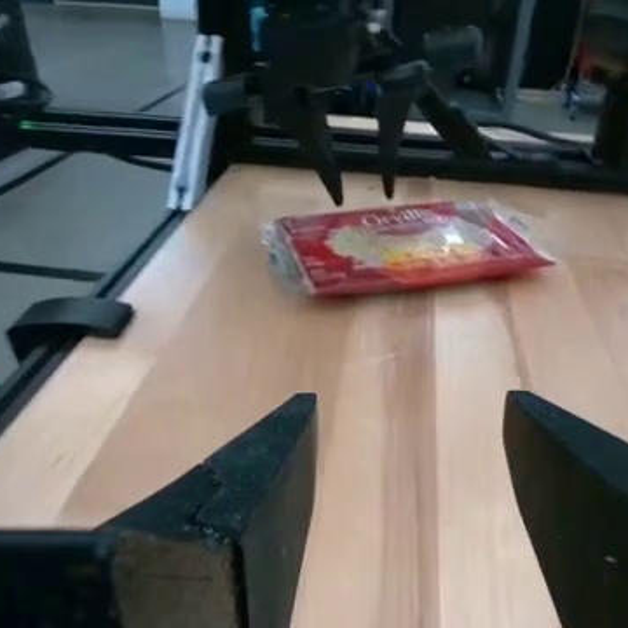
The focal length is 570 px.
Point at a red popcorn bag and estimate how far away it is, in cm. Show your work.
Pixel: (409, 246)
Edges: (273, 260), (523, 235)
Size in the image = √((523 - 273)² + (260 - 235)²) = 251 px
Physical size ≈ 16.8 cm
Depth = focal length × physical size / size in the image = 570 × 16.8 / 251 = 38.2 cm
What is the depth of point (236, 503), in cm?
6.4
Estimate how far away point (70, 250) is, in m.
2.033
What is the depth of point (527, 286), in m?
0.352
